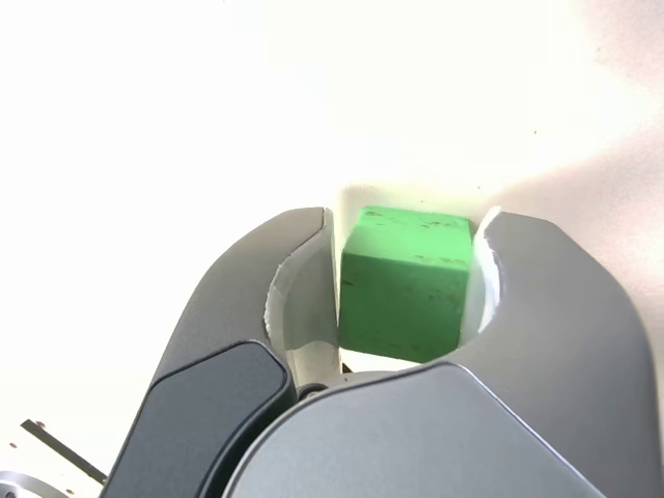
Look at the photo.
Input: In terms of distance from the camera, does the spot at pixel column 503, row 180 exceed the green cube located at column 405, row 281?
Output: yes
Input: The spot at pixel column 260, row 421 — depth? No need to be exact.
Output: The spot at pixel column 260, row 421 sits about 6 centimetres away.
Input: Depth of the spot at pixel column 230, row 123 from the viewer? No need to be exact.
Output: Maybe 15 centimetres.
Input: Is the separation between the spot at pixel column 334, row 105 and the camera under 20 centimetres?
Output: yes
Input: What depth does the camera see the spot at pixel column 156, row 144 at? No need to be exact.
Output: Somewhere near 17 centimetres.
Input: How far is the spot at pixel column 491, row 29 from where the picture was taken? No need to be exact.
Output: Depth: 12 centimetres.
